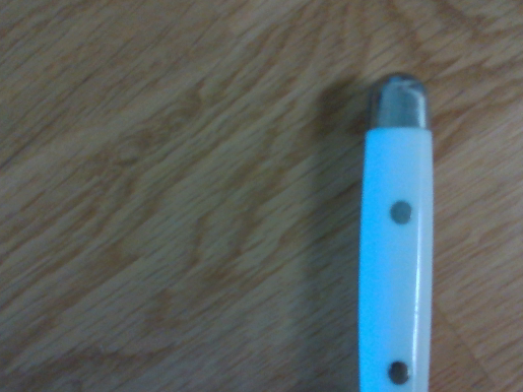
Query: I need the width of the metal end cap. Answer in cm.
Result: 1.2 cm
